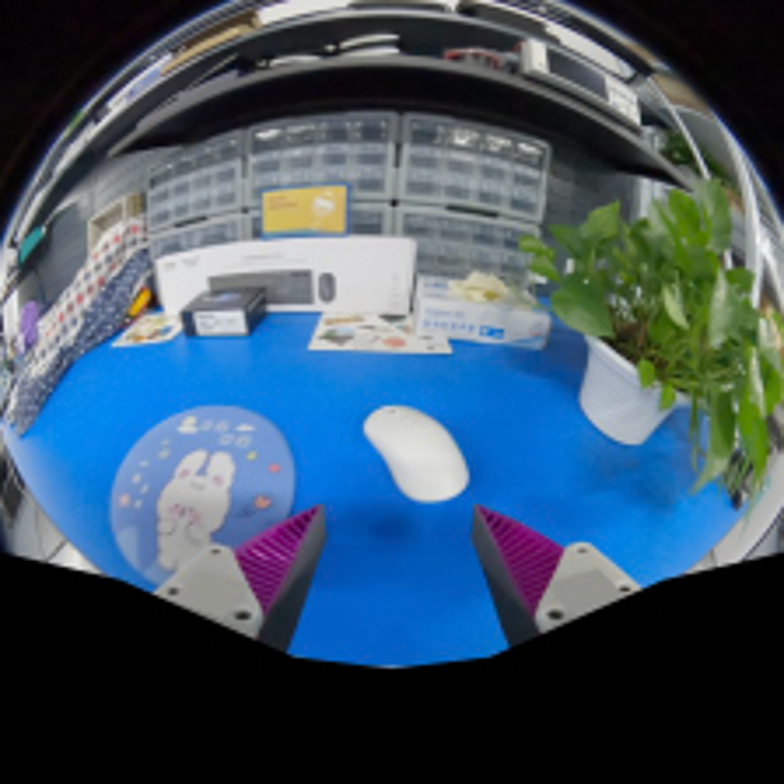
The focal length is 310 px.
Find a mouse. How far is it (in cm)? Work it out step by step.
Position in the image: (421, 460)
Endpoints: (390, 469), (447, 434)
Size in the image = √((447 - 390)² + (469 - 434)²) = 67 px
Actual size ≈ 5.8 cm
Distance from the camera = focal length × actual size / size in the image = 310 × 5.8 / 67 = 26.8 cm
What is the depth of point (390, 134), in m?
0.380
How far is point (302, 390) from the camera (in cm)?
35.5
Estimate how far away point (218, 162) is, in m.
0.386
